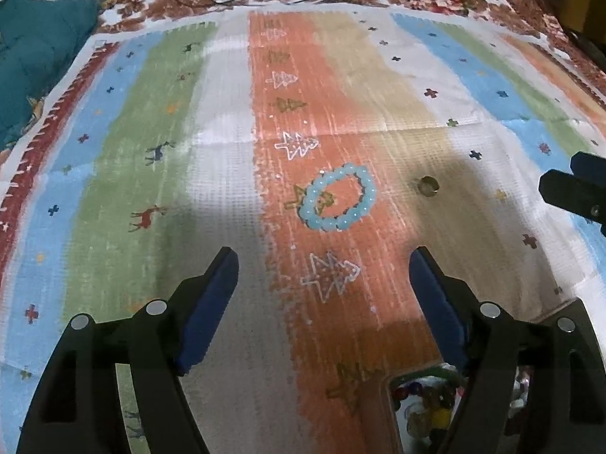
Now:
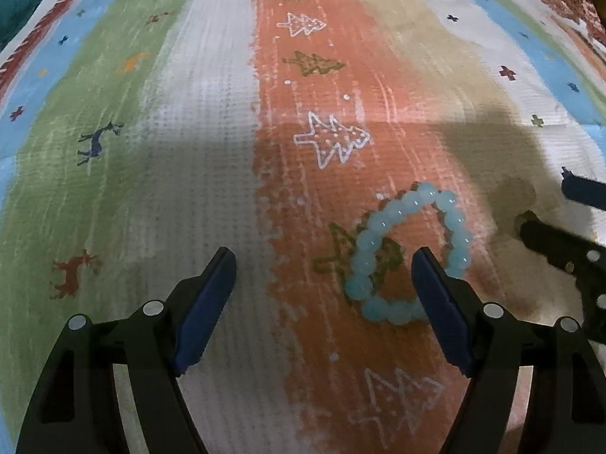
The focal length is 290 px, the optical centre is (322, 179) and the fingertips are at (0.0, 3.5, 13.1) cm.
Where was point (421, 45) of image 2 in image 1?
[364, 84]
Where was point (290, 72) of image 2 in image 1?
[273, 110]
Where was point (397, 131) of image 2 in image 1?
[336, 139]
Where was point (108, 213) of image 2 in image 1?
[171, 186]
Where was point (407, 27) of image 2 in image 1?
[357, 72]
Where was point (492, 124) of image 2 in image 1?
[408, 129]
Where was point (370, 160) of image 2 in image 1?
[317, 154]
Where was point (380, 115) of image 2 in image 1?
[326, 131]
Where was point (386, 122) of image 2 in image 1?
[330, 134]
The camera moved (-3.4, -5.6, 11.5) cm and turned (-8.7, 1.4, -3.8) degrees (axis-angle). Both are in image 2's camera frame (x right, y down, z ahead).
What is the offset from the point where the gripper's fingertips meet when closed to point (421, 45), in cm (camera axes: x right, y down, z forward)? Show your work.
Match in image 1: (364, 84)
Lens distortion: too large to triangulate
Depth by eye ≈ 23.5 cm
Right of the camera ≈ 9.0 cm
Down from the camera ≈ -12.3 cm
From the fingertips = (right, down, depth) - fingertips = (9.0, -12.3, 23.5) - (0.0, 3.5, 13.1) = (9.0, -15.8, 10.4) cm
Is that point where the fingertips would close? no
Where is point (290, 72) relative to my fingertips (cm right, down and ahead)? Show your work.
Match in image 1: (273, 110)
Lens distortion: small
Without the rotation = (273, 110) rotated by (8.7, -1.4, 3.8) degrees = (269, 57)
Disparity in x = 269 - 290 = -21 px
Pixels from centre = 269 - 322 = -53 px
Depth = (focal length × move right - pixels from centre × move ahead) / disparity = (290 × (-3.4) - (-53) × 11.5) / (-21) = (-986 - (-609.5)) / (-21) = -376.5 / (-21) = 17.9 cm
Right of the camera ≈ -2.1 cm
Down from the camera ≈ -7.0 cm
From the fingertips = (right, down, depth) - fingertips = (-2.1, -7.0, 17.9) - (0.0, 3.5, 13.1) = (-2.1, -10.5, 4.8) cm
Is that point where the fingertips would close? no
